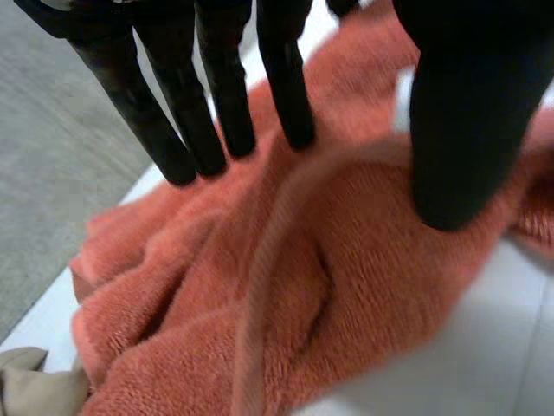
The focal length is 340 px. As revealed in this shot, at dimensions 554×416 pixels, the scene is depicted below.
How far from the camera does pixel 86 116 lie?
497 mm

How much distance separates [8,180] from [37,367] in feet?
0.919

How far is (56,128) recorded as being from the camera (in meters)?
0.475

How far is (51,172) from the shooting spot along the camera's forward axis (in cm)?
47.5

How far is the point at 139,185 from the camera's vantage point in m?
0.527

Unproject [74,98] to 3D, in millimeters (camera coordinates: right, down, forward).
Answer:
(-293, -163, 487)

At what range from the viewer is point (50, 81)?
1.534 ft

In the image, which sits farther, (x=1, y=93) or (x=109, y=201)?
(x=109, y=201)

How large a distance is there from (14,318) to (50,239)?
11.4cm

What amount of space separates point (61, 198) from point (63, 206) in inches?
0.51

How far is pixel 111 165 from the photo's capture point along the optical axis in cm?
52.3

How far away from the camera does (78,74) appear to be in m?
0.487

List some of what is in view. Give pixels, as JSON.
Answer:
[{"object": "orange towel", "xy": [286, 303]}]

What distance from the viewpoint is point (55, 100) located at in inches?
18.60

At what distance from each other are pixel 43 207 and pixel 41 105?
0.462ft

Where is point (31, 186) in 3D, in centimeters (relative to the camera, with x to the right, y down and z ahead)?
(-33.8, -3.3, 46.2)
